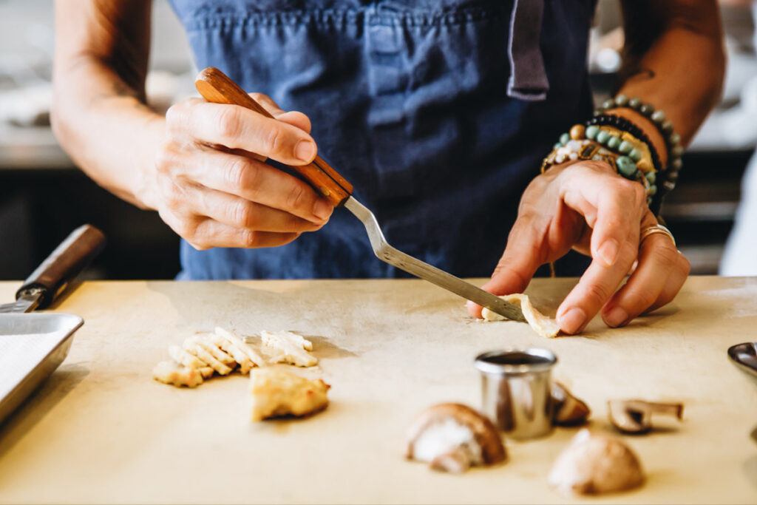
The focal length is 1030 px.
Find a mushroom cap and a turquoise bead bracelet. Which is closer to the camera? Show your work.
Mushroom cap: pixel (466, 420), depth ≈ 46.6 cm
Turquoise bead bracelet: pixel (662, 129), depth ≈ 73.8 cm
Depths: 46.6 < 73.8
Answer: mushroom cap
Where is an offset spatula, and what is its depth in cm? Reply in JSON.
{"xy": [343, 196], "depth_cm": 60.7}
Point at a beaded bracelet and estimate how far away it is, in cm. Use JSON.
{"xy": [608, 151], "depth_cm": 70.4}
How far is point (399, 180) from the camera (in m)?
0.765
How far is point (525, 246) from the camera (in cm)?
66.9
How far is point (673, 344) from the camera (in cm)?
59.1
